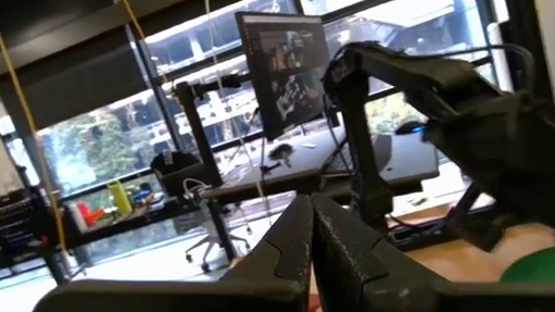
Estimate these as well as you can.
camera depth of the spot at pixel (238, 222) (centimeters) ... 229
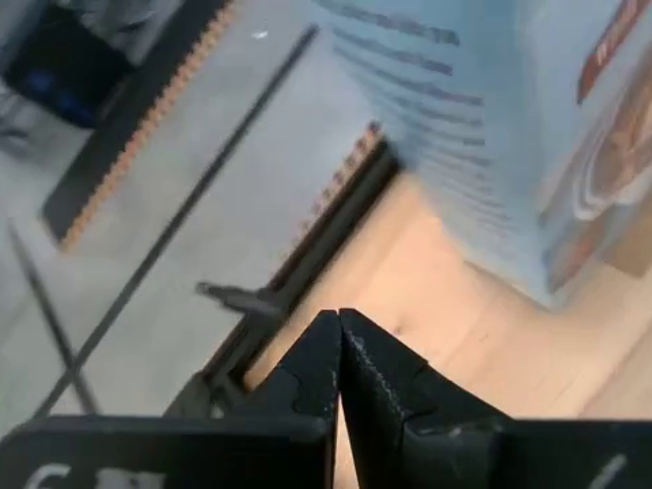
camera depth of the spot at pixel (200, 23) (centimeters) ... 212
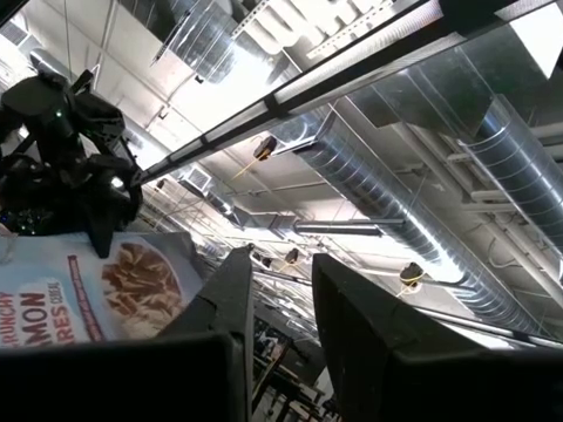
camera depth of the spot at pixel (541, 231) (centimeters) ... 269
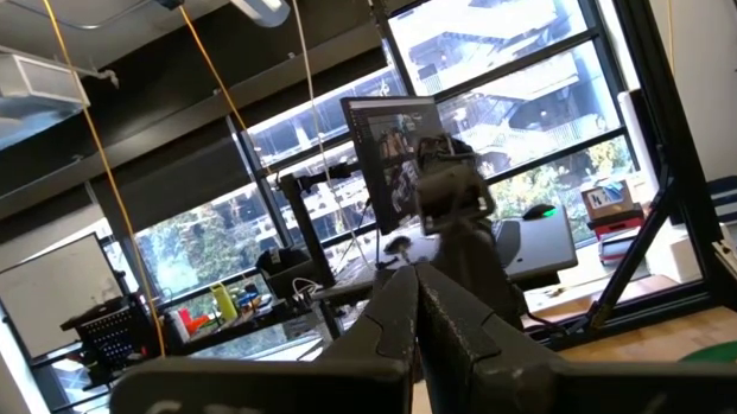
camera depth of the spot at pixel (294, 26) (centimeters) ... 343
